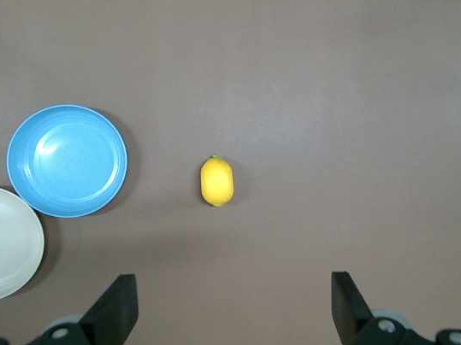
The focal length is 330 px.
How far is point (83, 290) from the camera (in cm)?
60.1
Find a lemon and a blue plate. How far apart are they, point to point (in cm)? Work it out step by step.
Lemon: at (215, 174), depth ≈ 57.7 cm
Blue plate: at (67, 155), depth ≈ 58.8 cm
Difference in the image plane ≈ 26.9 cm
Depth difference = 58.8 − 57.7 = 1.1 cm
Straight-line distance = √(difference in the image plane² + depth difference²) = √(26.9² + 1.1²) = 26.9 cm
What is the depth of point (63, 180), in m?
0.586
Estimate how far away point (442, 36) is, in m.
0.686
